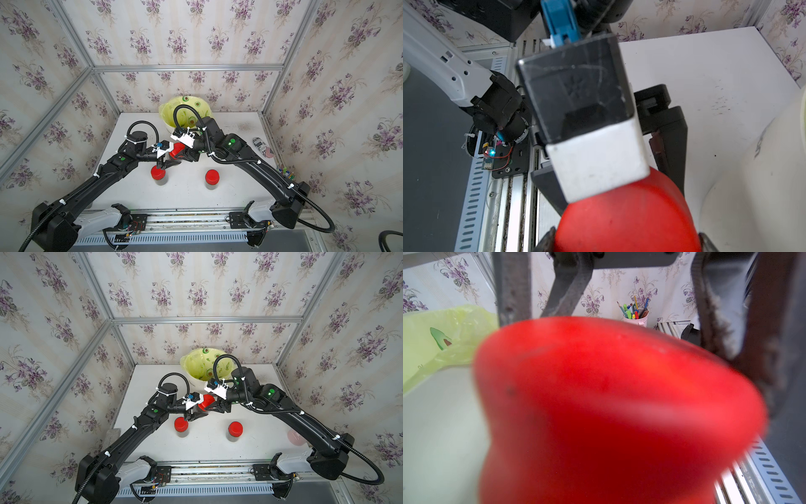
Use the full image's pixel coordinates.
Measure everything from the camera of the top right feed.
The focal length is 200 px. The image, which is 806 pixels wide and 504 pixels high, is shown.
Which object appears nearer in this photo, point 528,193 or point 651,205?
point 651,205

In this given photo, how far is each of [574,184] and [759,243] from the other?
0.207m

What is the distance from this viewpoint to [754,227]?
0.183 m

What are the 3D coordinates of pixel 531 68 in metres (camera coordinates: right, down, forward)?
(-0.023, -0.017, 0.069)

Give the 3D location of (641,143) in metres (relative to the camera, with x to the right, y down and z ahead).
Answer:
(0.014, 0.006, 0.072)

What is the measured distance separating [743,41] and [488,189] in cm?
80.0

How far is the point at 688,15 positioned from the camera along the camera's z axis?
652mm

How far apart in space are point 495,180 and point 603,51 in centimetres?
46.4

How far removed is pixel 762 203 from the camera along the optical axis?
16.9cm

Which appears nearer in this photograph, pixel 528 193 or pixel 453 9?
pixel 453 9

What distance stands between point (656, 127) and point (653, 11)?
0.610 meters

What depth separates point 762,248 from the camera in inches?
6.85

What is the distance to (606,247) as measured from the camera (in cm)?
8.0

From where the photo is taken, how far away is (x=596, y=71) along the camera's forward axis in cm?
6.7

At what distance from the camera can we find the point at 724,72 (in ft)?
1.817

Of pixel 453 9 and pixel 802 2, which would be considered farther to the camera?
pixel 802 2

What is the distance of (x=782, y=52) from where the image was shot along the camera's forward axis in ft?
1.902
